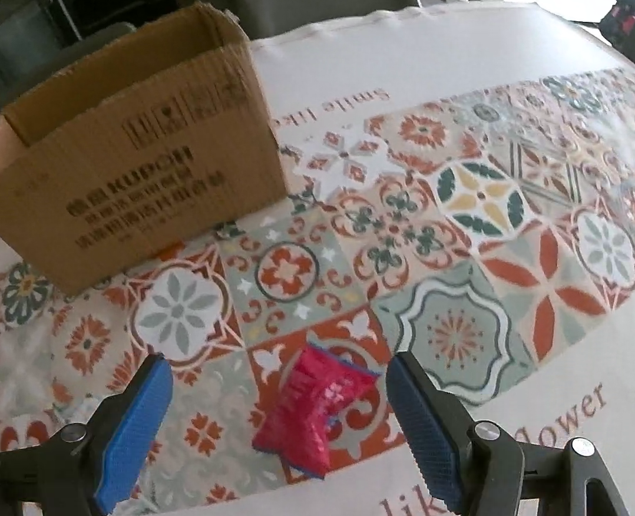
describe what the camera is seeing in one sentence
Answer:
A gripper with two blue-padded fingers is over a table with a patterned tile-print covering, with a small shiny pink packet near the fingers and an open cardboard box at the upper left.
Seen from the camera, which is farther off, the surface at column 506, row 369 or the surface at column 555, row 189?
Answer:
surface at column 555, row 189
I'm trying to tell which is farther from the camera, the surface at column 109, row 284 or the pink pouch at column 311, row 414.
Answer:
surface at column 109, row 284
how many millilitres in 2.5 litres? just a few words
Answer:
2500 millilitres
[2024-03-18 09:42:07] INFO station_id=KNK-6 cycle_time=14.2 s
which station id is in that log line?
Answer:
Station KNK-6
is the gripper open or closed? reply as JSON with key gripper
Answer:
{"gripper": "open"}
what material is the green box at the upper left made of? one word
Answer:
Cardboard (it's brown, not green)
